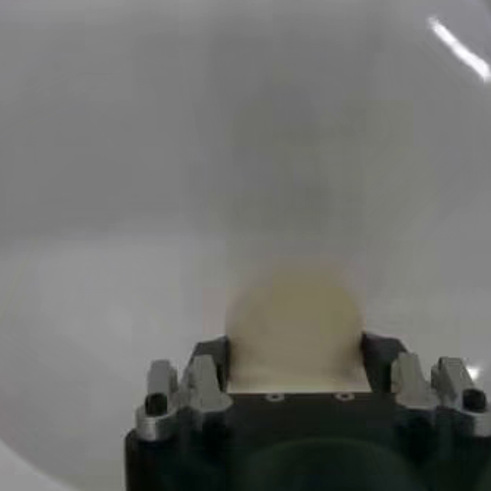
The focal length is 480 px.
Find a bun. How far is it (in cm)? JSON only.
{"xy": [295, 326], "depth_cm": 22.5}
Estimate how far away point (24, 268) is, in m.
0.223
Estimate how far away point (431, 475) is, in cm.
13.2
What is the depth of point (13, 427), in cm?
22.1
